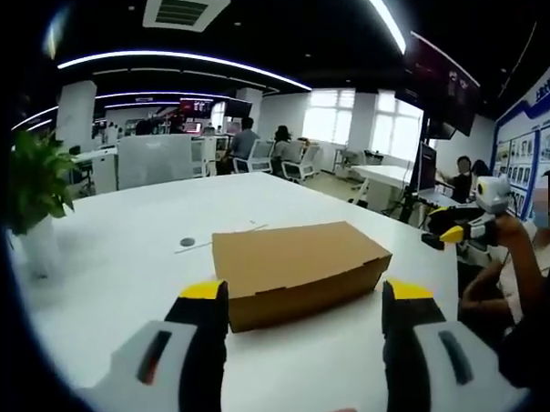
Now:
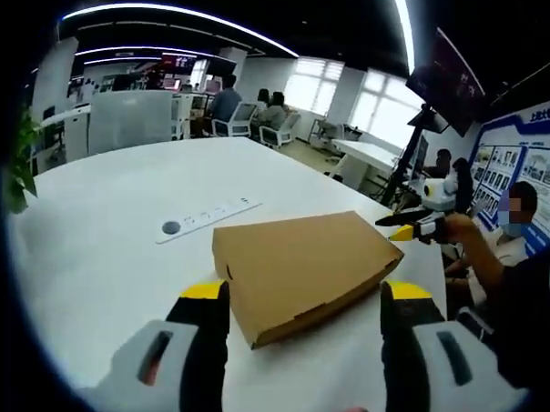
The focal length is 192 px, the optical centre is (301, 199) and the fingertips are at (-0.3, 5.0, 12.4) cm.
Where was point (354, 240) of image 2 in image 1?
[341, 243]
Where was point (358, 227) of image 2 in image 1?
[347, 233]
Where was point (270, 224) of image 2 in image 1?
[265, 231]
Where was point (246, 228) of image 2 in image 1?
[241, 235]
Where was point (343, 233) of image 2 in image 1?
[332, 238]
